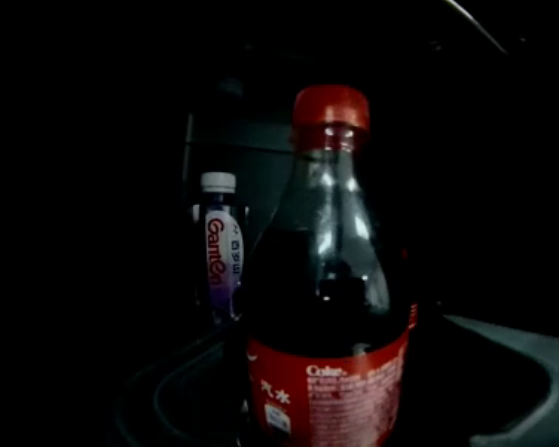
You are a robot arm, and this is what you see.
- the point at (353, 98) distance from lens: 0.068 metres
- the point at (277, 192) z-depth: 0.260 metres
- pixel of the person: no person visible
